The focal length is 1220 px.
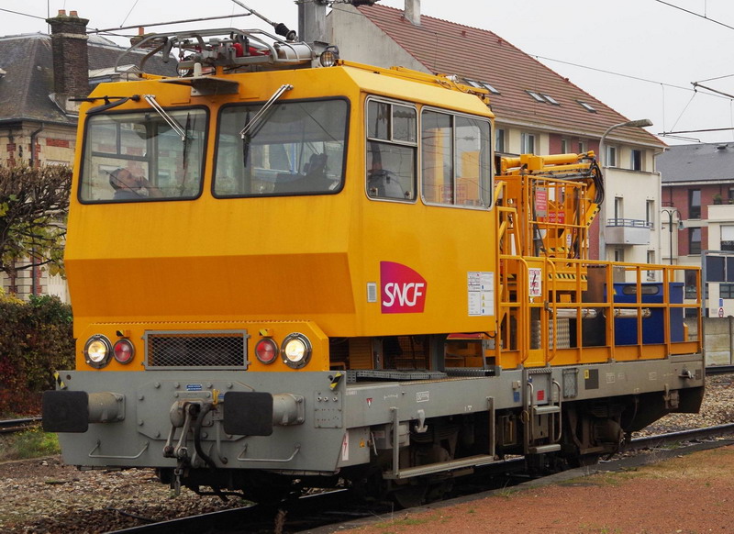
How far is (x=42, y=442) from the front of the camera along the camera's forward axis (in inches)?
610

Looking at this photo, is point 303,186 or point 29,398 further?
point 29,398

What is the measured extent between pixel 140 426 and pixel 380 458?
1928mm

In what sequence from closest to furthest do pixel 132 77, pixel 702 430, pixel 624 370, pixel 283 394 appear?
pixel 283 394
pixel 132 77
pixel 624 370
pixel 702 430

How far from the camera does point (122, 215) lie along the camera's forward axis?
32.6 ft

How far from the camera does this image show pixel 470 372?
10945 mm

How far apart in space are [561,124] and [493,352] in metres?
40.1

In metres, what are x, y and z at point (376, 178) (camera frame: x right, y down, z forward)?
(0.08, -0.69, 9.48)

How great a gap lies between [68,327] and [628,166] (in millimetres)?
37881

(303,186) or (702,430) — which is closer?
(303,186)

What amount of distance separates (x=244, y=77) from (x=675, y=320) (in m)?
7.24

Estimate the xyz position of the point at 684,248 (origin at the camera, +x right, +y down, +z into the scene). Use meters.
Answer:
(20.87, -1.23, 79.81)

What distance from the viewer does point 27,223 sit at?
22781 mm

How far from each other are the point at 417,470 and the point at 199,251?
2.51 meters

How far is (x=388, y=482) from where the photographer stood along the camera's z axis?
10305 mm

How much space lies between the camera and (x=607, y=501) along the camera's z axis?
1025 cm

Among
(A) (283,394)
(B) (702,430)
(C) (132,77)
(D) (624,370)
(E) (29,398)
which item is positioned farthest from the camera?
(E) (29,398)

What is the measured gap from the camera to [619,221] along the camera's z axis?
175 feet

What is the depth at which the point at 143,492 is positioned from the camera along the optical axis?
12039 mm

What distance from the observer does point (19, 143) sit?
42.8m

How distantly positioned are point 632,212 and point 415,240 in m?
46.5

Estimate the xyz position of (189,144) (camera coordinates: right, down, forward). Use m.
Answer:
(-1.44, -0.99, 9.88)

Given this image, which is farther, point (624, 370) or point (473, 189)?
point (624, 370)
